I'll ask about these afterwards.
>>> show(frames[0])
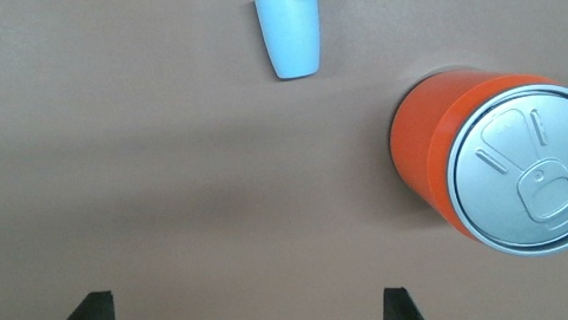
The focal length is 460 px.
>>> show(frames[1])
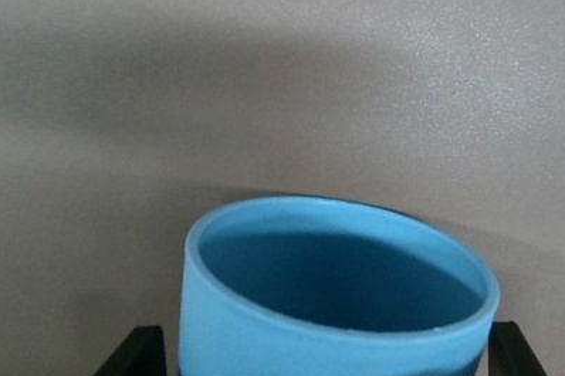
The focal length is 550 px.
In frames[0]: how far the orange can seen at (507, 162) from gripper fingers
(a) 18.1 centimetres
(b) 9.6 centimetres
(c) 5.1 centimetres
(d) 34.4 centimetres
d
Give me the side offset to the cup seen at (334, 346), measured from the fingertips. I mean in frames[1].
0.4 centimetres right
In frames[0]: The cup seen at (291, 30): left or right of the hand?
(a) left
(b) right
b
